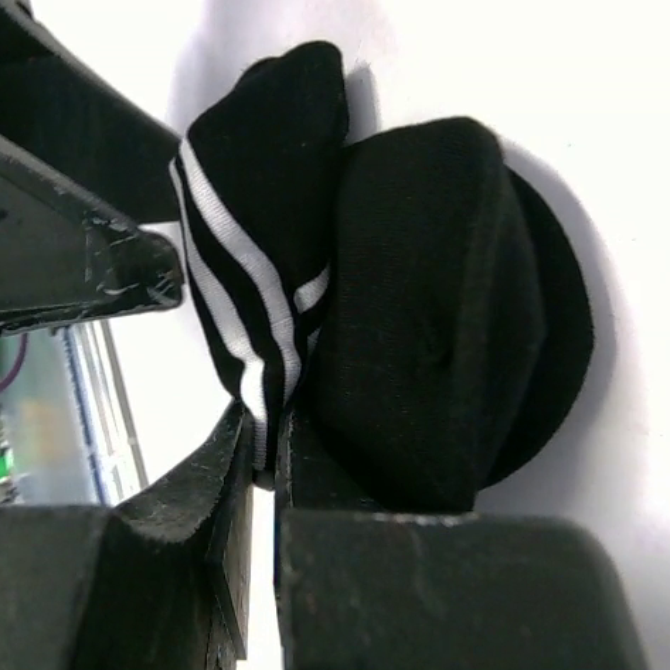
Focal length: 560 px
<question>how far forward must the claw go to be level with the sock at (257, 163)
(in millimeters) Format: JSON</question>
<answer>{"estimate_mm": 18}</answer>
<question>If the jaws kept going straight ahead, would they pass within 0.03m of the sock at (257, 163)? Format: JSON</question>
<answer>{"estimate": false}</answer>
